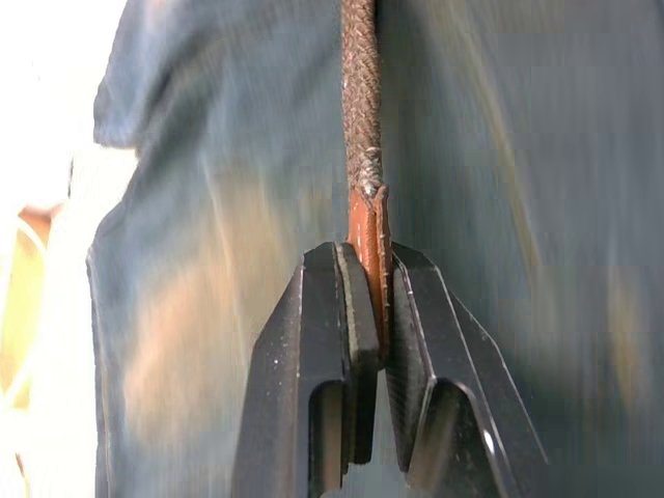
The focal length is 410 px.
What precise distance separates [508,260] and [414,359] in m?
0.047

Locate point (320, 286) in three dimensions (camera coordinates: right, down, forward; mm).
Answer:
(-2, 7, 69)

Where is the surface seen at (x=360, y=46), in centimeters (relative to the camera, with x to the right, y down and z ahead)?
(0.7, -4.6, 9.3)

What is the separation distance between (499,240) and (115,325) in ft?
0.685

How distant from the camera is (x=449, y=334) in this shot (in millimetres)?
63

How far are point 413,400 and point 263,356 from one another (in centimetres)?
2.5

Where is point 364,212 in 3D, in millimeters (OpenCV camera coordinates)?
(6, -7, 80)

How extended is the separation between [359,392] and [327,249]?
28 mm

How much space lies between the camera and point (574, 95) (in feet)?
0.305

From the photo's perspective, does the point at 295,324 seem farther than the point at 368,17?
No

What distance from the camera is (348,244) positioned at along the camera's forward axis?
83 mm

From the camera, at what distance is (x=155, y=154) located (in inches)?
7.90

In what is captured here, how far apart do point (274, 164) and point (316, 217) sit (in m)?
0.029

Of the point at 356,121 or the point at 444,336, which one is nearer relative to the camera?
the point at 444,336

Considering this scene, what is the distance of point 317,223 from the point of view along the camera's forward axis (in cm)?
13.6

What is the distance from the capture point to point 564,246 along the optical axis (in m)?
0.091

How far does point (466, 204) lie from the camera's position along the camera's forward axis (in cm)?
10.3

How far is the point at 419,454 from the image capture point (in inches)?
2.58

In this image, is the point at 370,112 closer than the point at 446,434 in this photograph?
No

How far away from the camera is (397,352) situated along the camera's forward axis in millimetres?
69
